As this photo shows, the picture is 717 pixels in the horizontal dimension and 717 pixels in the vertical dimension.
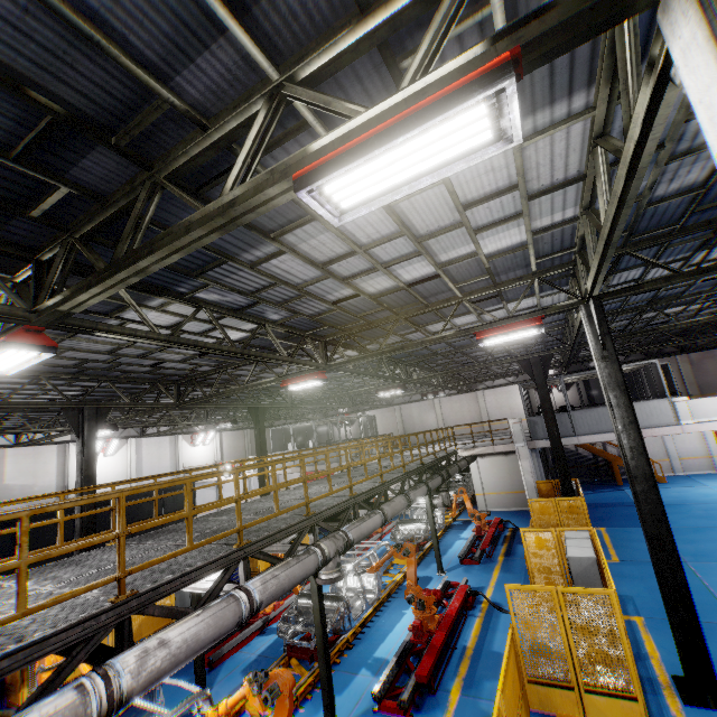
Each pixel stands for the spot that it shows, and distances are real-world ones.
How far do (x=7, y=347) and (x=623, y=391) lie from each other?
11156 millimetres

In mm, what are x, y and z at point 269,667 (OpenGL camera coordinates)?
(-2335, -8091, -9398)

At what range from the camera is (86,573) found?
597 cm

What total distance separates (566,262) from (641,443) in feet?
14.6

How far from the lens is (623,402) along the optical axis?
25.8 feet

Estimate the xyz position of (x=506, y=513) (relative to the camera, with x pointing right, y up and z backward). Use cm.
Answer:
(881, -920, -2127)

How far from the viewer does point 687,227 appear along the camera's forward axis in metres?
7.84

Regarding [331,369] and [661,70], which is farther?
[331,369]

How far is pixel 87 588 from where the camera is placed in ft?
14.0

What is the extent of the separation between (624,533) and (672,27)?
19101 mm

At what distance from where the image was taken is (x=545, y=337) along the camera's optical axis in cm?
1789

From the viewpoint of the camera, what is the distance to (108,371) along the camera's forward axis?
12297 millimetres

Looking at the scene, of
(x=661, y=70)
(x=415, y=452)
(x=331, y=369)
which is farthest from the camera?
(x=415, y=452)

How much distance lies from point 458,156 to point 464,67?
0.53 meters

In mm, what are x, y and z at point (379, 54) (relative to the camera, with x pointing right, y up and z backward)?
(193, 2830, -3336)

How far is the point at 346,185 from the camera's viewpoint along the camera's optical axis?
2822 mm

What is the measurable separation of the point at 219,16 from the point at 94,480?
1359 centimetres

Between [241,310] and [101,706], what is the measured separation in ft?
22.7

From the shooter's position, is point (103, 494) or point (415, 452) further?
point (415, 452)

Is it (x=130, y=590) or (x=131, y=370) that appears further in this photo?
(x=131, y=370)

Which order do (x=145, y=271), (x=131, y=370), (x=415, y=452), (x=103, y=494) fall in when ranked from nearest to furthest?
(x=145, y=271) < (x=103, y=494) < (x=131, y=370) < (x=415, y=452)

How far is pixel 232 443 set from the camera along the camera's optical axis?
119ft

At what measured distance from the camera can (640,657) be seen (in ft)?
26.7
